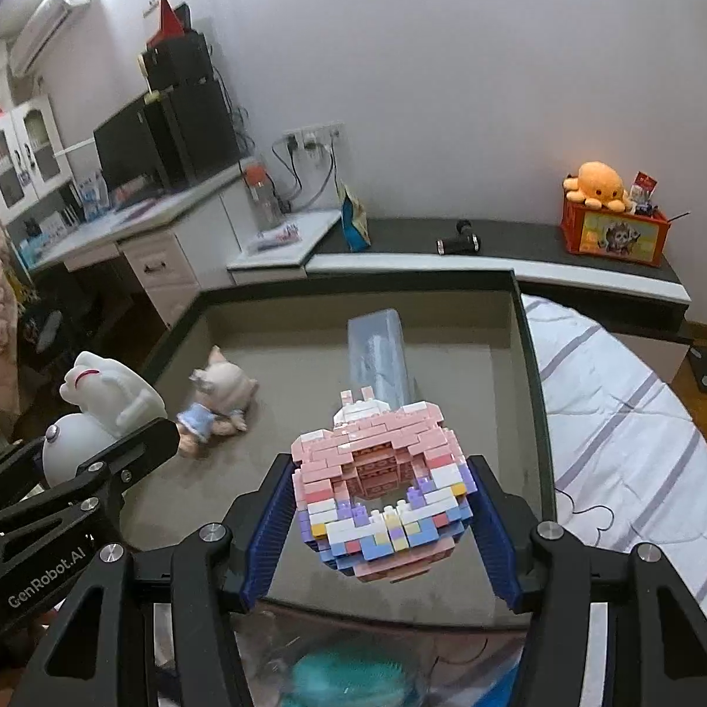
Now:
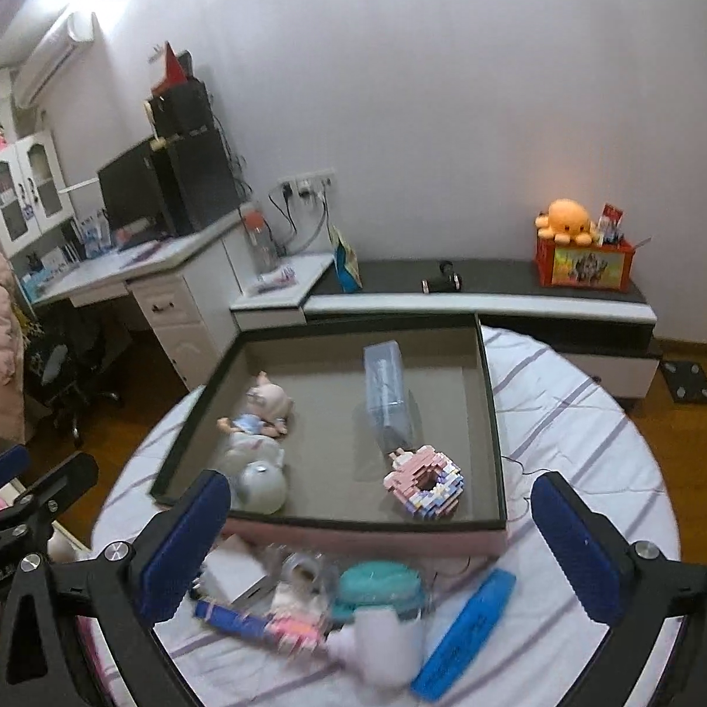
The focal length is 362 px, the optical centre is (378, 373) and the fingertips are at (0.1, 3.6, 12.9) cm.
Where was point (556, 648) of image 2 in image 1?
out of view
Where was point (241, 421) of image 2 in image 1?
[186, 414]
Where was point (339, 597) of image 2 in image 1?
[293, 694]
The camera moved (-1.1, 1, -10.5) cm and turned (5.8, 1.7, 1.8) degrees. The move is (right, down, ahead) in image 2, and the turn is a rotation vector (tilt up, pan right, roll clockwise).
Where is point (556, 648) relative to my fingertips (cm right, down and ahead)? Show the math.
In image 1: out of view, so can't triangulate
Depth ≈ 16.2 cm
Right of the camera ≈ 11.6 cm
Down from the camera ≈ 17.9 cm
From the fingertips = (right, down, depth) − fingertips = (11.6, 17.9, 16.2) − (0.1, 3.6, 12.9) = (11.5, 14.3, 3.3) cm
If I closed now, would that point be between the fingertips? no
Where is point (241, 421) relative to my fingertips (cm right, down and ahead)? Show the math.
In image 1: (186, 414)
Lens distortion: too large to triangulate
Depth ≈ 32.9 cm
Right of the camera ≈ -13.2 cm
Down from the camera ≈ 4.6 cm
From the fingertips = (right, down, depth) − fingertips = (-13.2, 4.6, 32.9) − (0.1, 3.6, 12.9) = (-13.3, 1.0, 20.0) cm
If I closed now, would that point be between the fingertips? no
